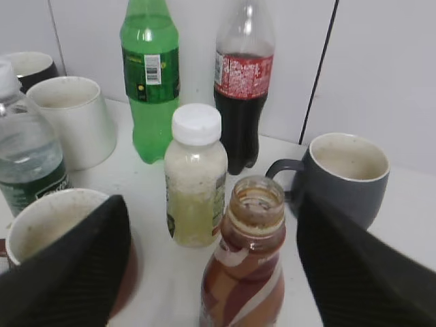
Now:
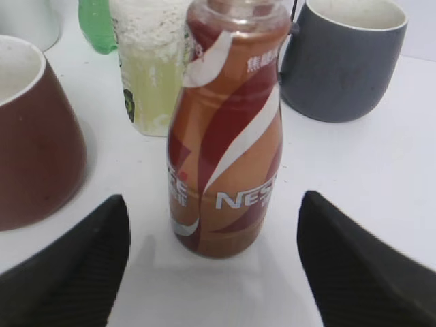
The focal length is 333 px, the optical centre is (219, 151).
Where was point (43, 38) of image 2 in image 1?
[103, 151]
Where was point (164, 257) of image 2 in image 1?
out of view
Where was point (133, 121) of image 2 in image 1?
[172, 236]
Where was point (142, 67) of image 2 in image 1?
[184, 206]
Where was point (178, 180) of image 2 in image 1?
[209, 315]
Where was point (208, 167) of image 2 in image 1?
[230, 315]
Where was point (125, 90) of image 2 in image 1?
[169, 214]
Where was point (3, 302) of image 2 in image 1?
on the gripper
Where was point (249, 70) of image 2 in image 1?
[259, 263]
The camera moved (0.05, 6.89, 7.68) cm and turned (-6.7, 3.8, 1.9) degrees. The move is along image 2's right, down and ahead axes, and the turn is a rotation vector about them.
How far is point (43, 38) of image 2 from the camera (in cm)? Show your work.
Match in image 1: (103, 151)
Lens distortion: small
With the camera's turn undone = (103, 151) rotated by (6.7, -3.8, -1.9) degrees = (76, 116)
Disparity in y = 116 − 38 = 78 px
Pixels from centre = 116 − 151 = -35 px
Depth = (focal length × move down − pixels from centre × move ahead) / disparity = (333 × 6.89 − (-35) × 7.68) / 78 = (2294.37 − (-268.8)) / 78 = 2563.17 / 78 = 32.9 cm
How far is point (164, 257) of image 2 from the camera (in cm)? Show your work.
Match in image 1: out of view, so can't triangulate
Depth by eye ≈ 18.8 cm
